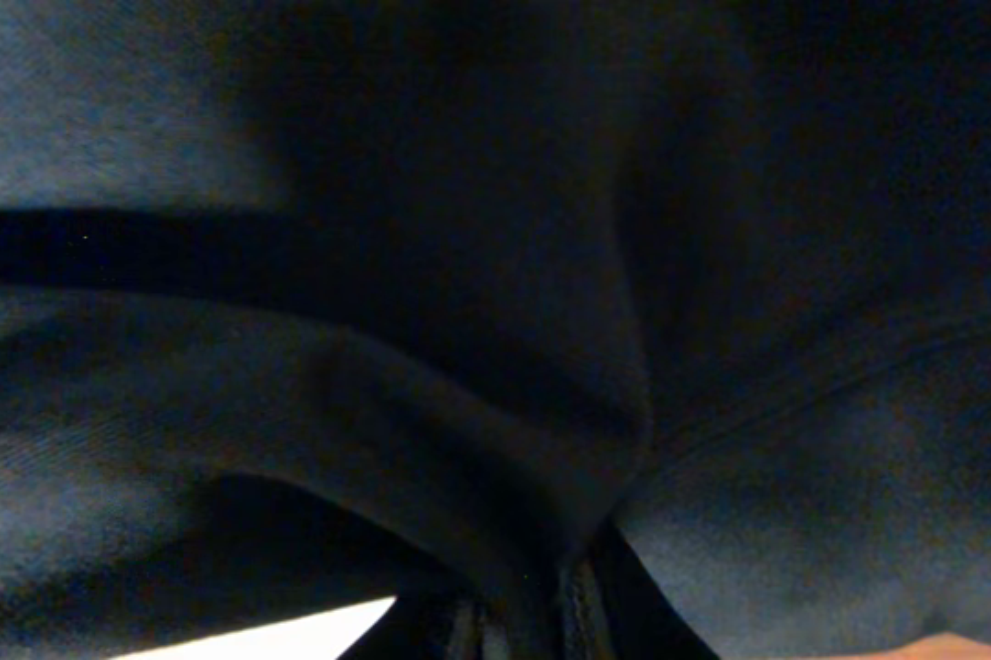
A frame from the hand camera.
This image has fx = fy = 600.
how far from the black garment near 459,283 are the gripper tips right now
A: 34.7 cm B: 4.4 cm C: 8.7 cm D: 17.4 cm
B: 4.4 cm

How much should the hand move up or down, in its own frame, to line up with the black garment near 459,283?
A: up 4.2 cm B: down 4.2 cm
A: up 4.2 cm

